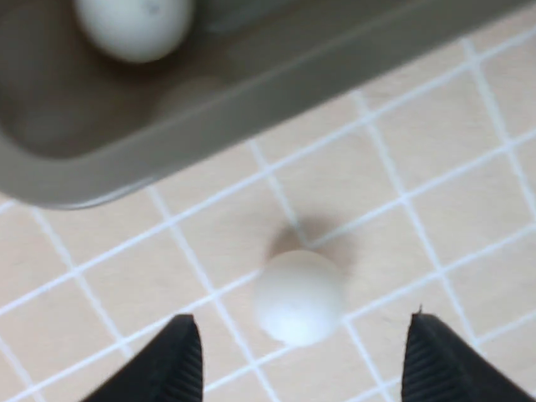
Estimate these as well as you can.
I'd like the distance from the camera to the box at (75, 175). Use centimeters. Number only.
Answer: 15.2
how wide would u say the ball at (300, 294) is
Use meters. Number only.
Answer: 0.037
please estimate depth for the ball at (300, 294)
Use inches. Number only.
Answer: 8.6
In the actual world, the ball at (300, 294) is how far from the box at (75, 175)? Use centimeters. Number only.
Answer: 9.9
